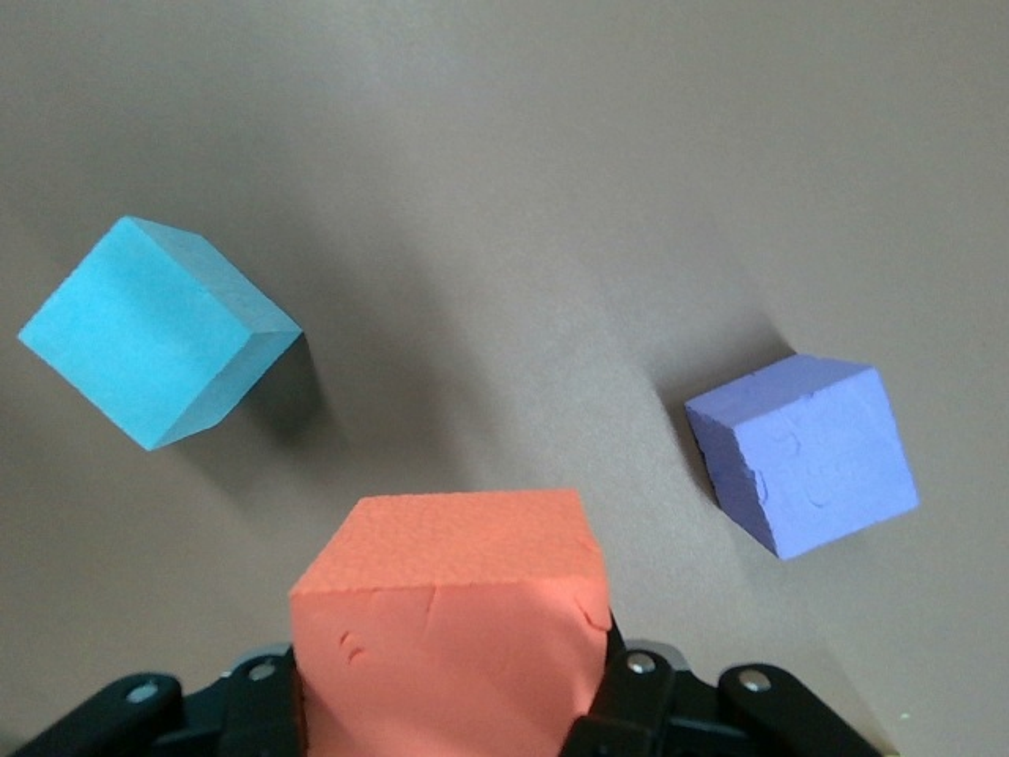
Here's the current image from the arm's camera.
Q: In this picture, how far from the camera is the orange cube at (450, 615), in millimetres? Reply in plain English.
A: The distance between the lens and the orange cube at (450, 615) is 108 mm.
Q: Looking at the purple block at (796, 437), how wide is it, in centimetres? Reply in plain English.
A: Side to side, the width of the purple block at (796, 437) is about 7.8 cm.
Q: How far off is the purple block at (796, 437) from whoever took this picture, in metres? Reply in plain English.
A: The depth of the purple block at (796, 437) is 0.230 m.
